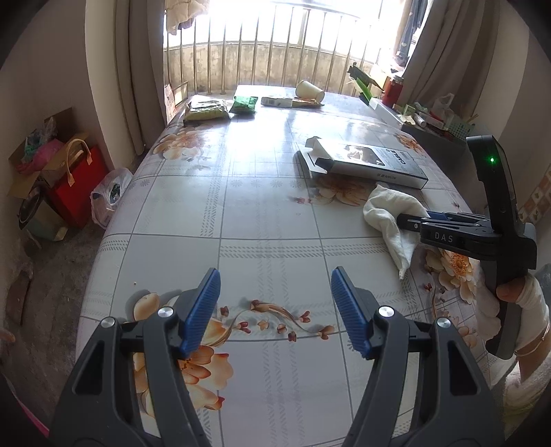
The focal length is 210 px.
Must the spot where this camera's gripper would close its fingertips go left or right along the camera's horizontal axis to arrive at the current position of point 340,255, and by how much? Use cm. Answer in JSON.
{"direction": "right", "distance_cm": 6.4}

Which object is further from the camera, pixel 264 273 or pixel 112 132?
pixel 112 132

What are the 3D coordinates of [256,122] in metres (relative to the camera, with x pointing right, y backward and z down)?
(-0.040, -0.383, -0.187)

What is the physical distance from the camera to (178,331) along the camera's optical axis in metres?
0.066

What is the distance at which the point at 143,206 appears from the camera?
214mm

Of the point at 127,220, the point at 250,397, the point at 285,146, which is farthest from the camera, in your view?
the point at 285,146

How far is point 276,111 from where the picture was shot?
43.5 centimetres

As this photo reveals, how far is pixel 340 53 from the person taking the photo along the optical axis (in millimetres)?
1515

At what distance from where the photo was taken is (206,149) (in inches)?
11.95

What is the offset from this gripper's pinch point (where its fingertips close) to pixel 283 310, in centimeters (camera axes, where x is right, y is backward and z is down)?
(0.6, -3.2, 4.1)

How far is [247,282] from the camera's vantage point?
17.5cm

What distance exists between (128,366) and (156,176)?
253 millimetres

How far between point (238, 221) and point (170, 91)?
1518 millimetres

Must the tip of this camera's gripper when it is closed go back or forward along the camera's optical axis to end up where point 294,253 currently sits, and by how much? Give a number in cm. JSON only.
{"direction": "forward", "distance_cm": 7.0}

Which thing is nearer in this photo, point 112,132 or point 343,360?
point 343,360

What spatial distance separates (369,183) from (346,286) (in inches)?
9.22

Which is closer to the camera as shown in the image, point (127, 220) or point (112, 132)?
point (127, 220)

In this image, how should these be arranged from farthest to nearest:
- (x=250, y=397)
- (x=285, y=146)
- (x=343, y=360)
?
(x=285, y=146)
(x=343, y=360)
(x=250, y=397)

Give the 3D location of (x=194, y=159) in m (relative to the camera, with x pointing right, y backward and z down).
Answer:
(-0.120, -0.284, -0.087)

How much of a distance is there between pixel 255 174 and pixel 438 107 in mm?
1271

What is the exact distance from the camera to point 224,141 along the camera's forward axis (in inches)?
12.79

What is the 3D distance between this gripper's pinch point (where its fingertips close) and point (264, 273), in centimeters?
5.6

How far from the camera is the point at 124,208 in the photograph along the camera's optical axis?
21.0cm

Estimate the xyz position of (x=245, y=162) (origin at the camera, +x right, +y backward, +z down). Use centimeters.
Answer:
(-4.5, -29.0, -8.0)

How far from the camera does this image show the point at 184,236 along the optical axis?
19.7 cm

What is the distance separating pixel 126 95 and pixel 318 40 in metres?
1.703

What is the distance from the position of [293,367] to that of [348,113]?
697 mm
